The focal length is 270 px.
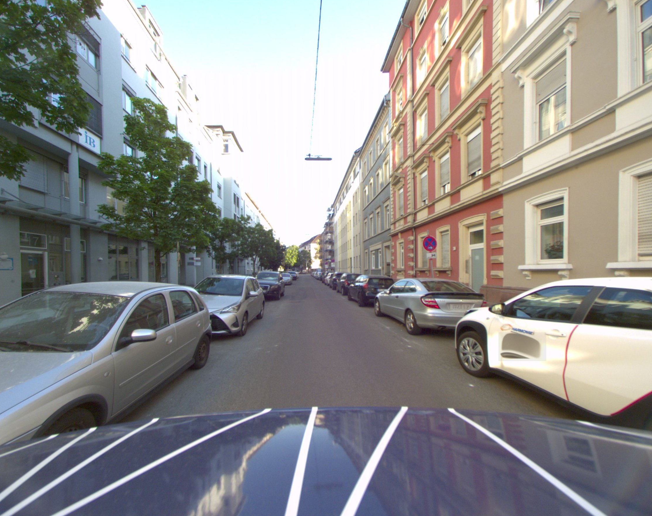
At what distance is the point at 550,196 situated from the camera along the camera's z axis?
25.2 ft

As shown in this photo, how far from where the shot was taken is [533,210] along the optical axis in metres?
8.32

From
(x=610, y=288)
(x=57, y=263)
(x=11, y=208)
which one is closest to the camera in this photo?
(x=610, y=288)

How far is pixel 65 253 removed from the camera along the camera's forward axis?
10685 millimetres

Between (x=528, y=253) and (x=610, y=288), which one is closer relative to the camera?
(x=610, y=288)

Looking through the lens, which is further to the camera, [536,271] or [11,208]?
[11,208]

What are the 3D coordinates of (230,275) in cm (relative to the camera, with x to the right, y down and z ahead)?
(-1246, 227, 3374)

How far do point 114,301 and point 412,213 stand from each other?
16.1m

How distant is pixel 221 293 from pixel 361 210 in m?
25.4

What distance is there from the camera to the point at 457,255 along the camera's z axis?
1216cm

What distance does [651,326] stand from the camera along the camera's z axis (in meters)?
2.07

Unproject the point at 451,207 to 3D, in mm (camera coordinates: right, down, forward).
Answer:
(5824, -2290, 12768)

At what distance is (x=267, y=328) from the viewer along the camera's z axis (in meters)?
8.01

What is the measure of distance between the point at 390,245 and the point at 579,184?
46.9ft

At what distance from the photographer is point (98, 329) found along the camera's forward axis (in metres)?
2.50

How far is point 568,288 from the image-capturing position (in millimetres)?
7121

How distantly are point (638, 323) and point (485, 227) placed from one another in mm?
9145

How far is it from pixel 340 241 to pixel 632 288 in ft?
149

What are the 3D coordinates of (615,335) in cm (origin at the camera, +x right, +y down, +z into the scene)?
(238, 64, 225)

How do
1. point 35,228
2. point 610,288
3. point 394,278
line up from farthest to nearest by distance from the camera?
point 394,278, point 35,228, point 610,288

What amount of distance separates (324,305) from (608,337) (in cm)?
1109

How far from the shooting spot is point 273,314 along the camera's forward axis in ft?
35.0

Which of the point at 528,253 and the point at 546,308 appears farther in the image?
the point at 528,253
